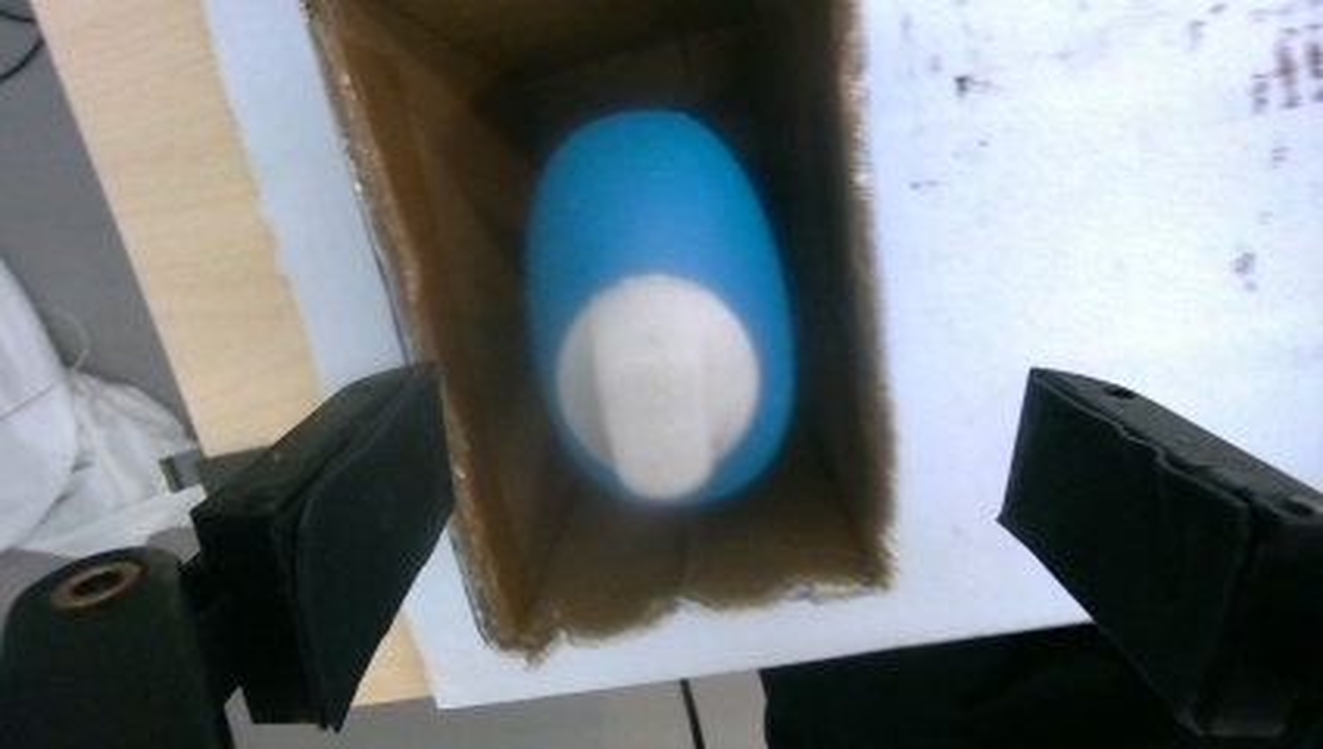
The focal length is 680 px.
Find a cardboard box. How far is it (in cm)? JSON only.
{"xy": [466, 79], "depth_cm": 20.2}
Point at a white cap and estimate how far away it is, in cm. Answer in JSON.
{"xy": [659, 360], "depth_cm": 13.0}
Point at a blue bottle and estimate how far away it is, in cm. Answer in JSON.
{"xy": [659, 307], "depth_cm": 13.0}
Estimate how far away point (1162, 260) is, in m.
0.286
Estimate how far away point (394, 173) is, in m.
0.141
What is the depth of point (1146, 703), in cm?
45.2
